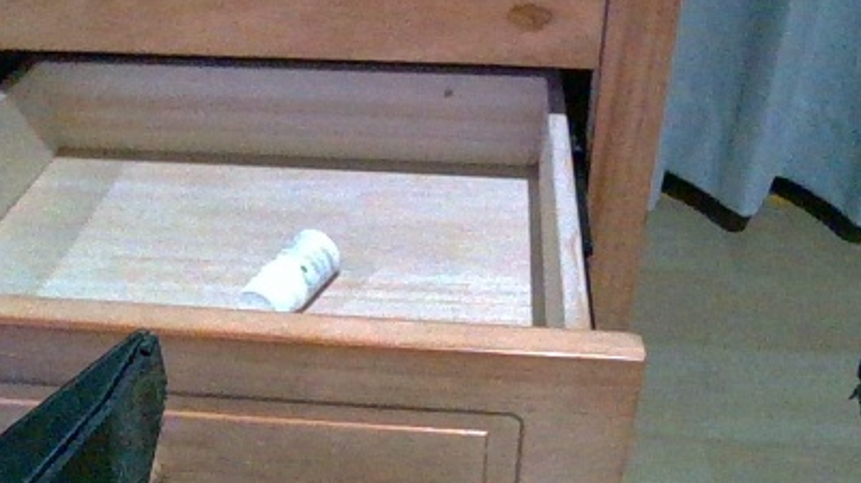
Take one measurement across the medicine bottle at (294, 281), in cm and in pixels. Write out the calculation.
True span ≈ 3.2 cm
Edges: (270, 257), (313, 300)
Span in the image = √((313 − 270)² + (300 − 257)²) = 61 px
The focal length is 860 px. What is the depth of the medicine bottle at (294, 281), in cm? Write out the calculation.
Distance from the camera = focal length × true span ÷ span in the image = 860 × 3.2 ÷ 61 = 45.1 cm
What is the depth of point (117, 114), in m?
0.59
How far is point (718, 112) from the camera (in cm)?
101.6
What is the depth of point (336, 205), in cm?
54.4
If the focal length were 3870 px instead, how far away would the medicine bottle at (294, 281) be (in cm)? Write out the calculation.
Distance from the camera = focal length × true span ÷ span in the image = 3870 × 3.2 ÷ 61 = 203.0 cm
